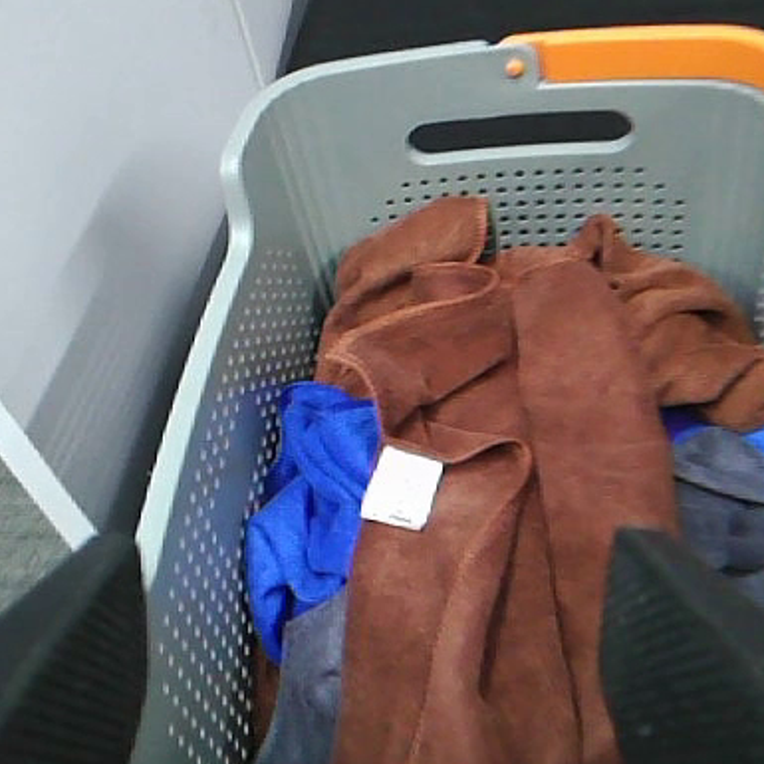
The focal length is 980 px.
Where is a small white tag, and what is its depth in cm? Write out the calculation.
Location: (399, 491)
Edge pixels: (391, 524), (413, 452)
Size in pixels = √((413 - 391)² + (524 - 452)²) = 75 px
Actual size ≈ 3.1 cm
Depth = focal length · actual size / size in pixels = 980 · 3.1 / 75 = 40.5 cm
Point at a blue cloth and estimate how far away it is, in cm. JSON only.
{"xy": [302, 510], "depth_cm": 45.0}
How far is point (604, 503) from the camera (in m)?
0.420
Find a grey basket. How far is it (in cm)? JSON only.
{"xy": [334, 153], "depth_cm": 52.1}
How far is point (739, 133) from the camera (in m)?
0.468
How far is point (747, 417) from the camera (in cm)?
46.6
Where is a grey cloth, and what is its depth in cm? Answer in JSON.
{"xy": [731, 510], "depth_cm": 42.8}
